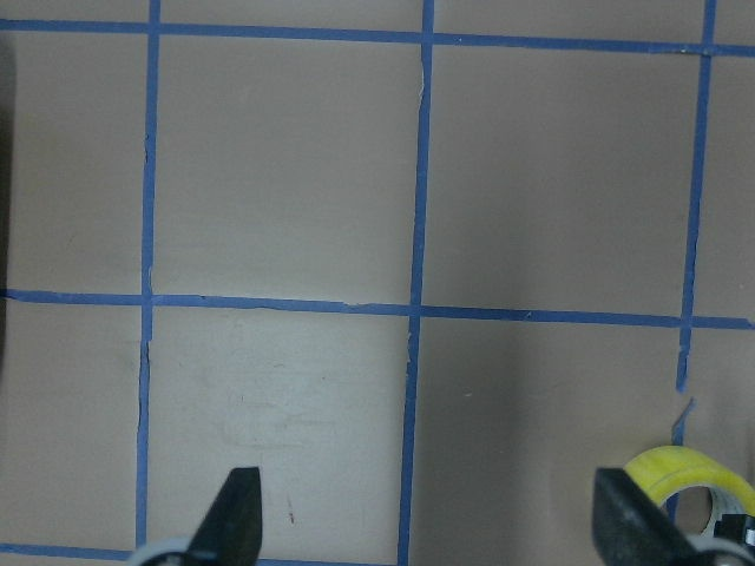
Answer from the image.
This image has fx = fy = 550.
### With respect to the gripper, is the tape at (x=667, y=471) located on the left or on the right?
right

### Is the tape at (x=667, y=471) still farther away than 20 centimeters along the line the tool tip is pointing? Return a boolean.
true

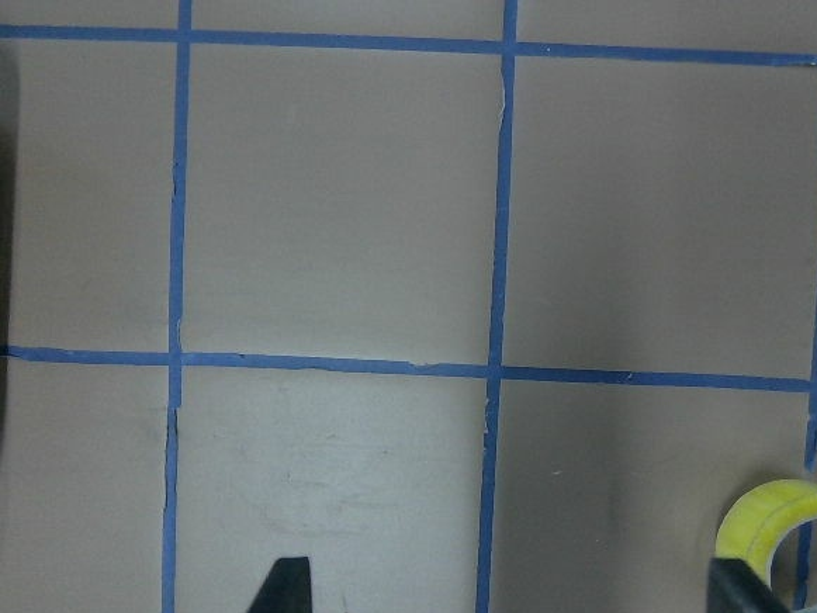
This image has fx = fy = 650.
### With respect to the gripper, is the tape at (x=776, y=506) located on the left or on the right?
right

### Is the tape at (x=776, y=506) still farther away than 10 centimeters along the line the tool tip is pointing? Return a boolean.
true

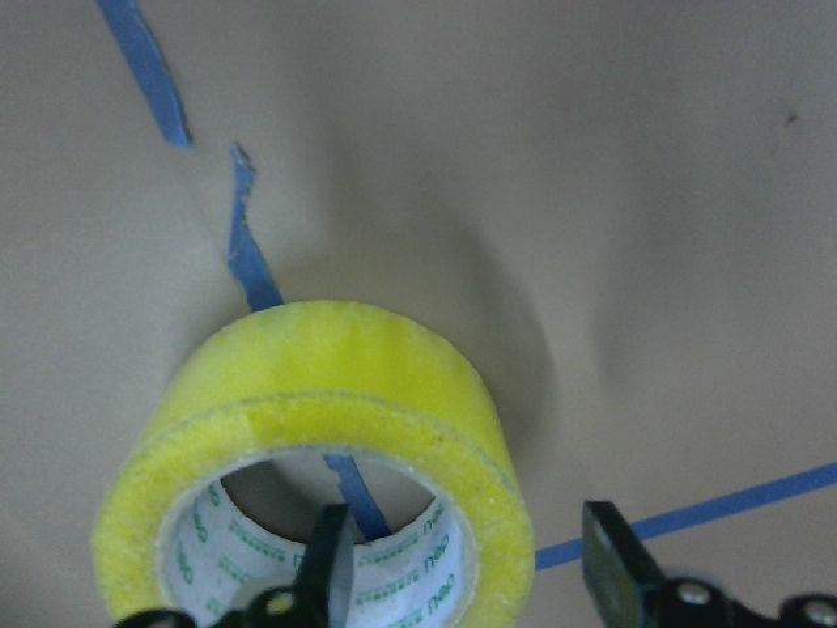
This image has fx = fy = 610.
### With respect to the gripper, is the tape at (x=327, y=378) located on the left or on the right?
left

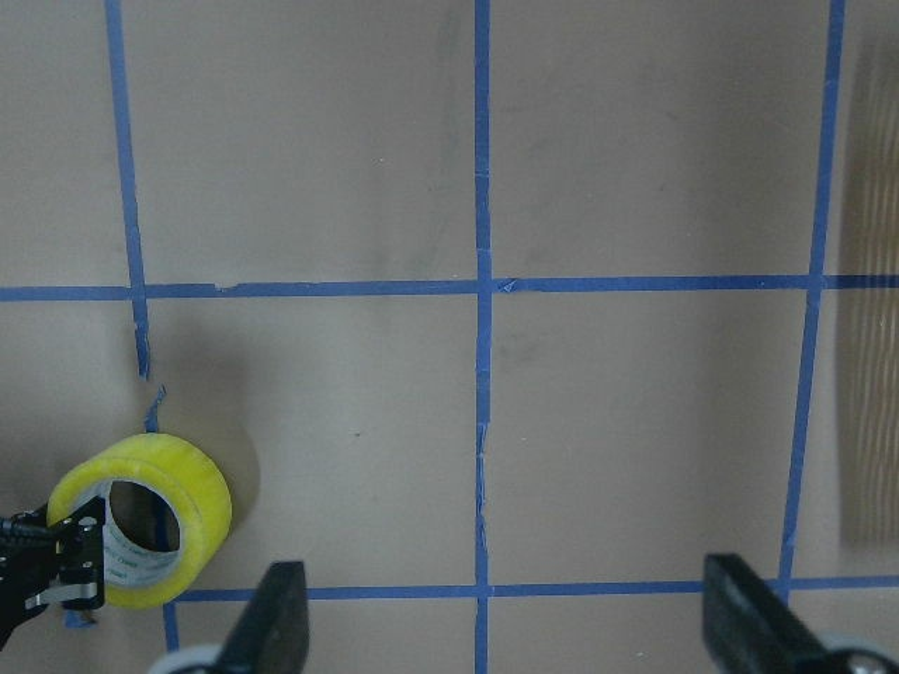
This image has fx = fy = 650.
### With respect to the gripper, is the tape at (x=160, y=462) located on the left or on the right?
left

